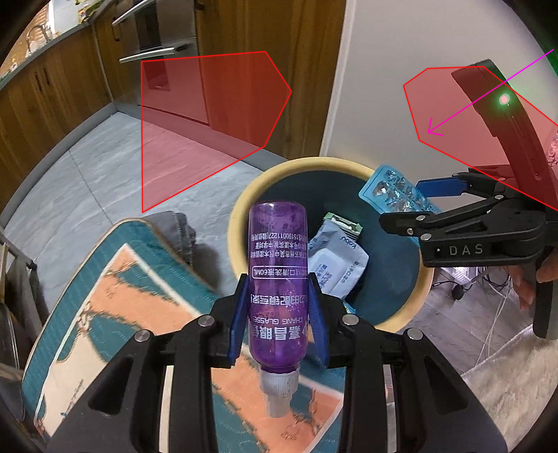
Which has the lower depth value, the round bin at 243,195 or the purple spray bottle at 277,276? The purple spray bottle
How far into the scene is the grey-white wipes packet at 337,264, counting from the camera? 36.8 cm
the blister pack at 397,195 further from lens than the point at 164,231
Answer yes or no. No
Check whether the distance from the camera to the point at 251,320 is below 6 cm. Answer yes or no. No
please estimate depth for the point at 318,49 28.5 cm
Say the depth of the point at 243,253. 22.1 cm
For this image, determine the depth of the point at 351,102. 24.4 cm
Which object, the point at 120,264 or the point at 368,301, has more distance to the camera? The point at 368,301
